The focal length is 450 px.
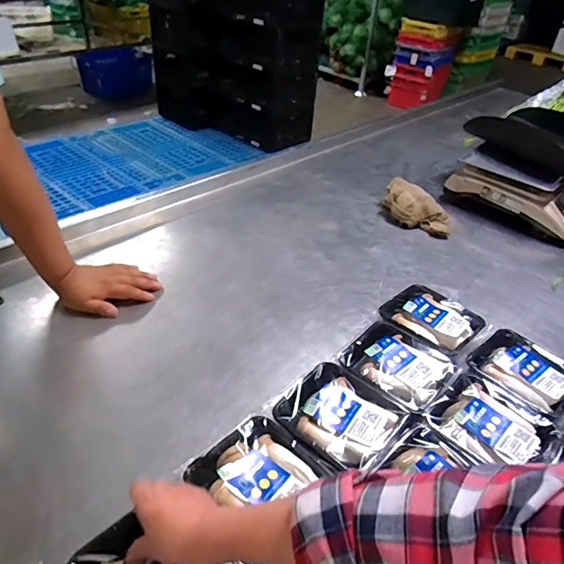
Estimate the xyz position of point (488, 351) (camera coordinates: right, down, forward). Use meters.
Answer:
(0.331, 0.113, 0.716)

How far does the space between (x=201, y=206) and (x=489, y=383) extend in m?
0.738

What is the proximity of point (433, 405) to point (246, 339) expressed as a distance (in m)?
0.325

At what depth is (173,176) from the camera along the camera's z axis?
256.3 cm

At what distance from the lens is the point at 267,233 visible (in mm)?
1045

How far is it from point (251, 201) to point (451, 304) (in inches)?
21.60

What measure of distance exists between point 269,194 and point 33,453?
0.782 m

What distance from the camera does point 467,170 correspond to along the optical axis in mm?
1172

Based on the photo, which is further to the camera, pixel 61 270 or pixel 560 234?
pixel 560 234

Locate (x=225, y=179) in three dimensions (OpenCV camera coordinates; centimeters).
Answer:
(-14.1, -25.4, 117.0)

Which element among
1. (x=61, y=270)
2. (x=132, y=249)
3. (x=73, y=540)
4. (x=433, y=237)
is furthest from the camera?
(x=433, y=237)

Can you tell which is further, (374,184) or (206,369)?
(374,184)

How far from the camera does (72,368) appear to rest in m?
0.675

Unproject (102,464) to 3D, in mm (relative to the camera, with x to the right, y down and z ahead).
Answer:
(-232, 236, 572)

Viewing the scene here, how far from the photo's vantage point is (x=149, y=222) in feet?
3.448

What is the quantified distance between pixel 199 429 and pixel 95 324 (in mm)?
275

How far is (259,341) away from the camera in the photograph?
774 mm

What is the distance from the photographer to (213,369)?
728 millimetres

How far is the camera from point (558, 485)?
23.6 centimetres

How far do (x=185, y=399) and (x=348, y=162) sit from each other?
37.23 inches

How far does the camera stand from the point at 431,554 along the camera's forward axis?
0.872ft

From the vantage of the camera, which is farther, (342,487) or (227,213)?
(227,213)

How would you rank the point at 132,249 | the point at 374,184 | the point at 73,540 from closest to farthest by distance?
1. the point at 73,540
2. the point at 132,249
3. the point at 374,184
